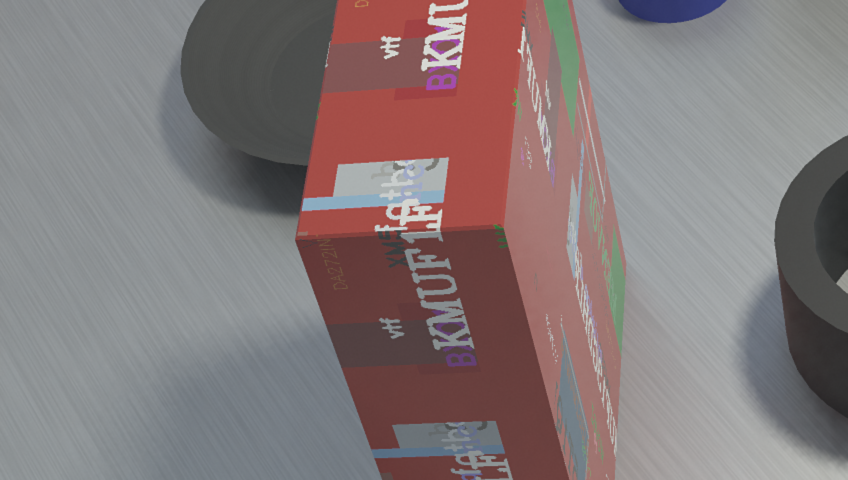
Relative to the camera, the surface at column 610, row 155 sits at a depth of 87 cm.
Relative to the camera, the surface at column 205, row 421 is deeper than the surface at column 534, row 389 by 18 cm.
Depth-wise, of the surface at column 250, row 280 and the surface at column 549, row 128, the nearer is the surface at column 549, row 128.
